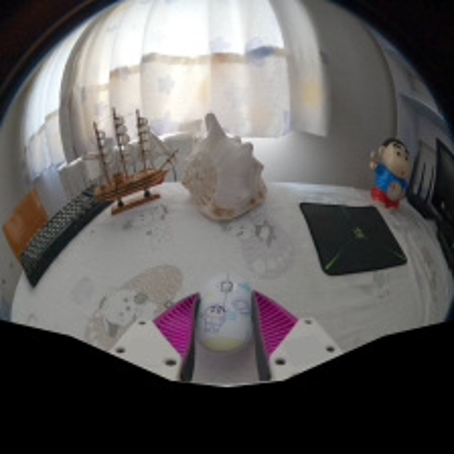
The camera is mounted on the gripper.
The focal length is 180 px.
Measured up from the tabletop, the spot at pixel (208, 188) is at 4.9 centimeters.
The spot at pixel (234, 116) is 16.9 centimeters above the tabletop.
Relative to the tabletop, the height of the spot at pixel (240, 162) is 10.4 centimeters.
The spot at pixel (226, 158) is 10.7 centimeters above the tabletop.
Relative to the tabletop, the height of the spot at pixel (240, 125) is 13.9 centimeters.
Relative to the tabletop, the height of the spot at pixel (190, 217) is 0.0 centimeters.
